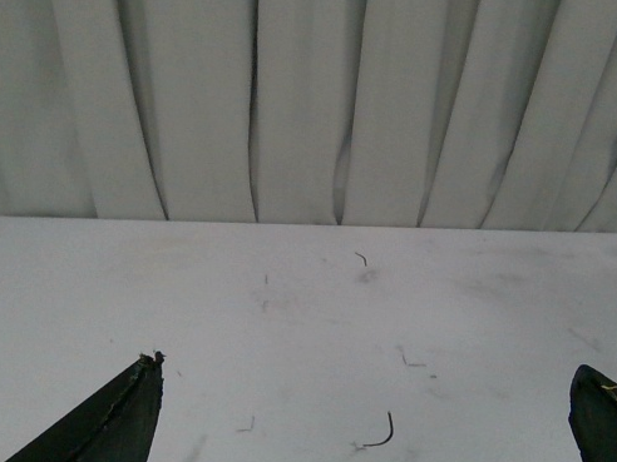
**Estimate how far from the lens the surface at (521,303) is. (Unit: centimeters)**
55.7

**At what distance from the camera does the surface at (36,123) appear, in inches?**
24.3

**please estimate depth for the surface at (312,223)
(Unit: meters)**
0.704

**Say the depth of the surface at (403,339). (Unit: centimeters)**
49.7

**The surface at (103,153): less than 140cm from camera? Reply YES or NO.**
YES.

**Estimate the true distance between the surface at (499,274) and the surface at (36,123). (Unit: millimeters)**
595

